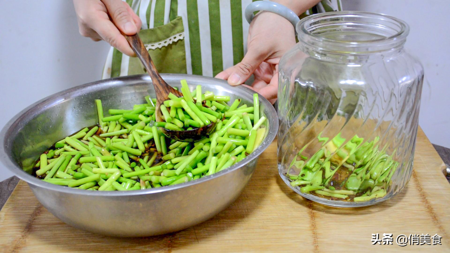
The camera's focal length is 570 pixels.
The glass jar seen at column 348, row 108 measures 0.156 m across.
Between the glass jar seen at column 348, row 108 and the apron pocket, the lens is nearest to the glass jar.
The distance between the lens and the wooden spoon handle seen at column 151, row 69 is 0.751 m.
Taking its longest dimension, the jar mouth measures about 0.128 m.
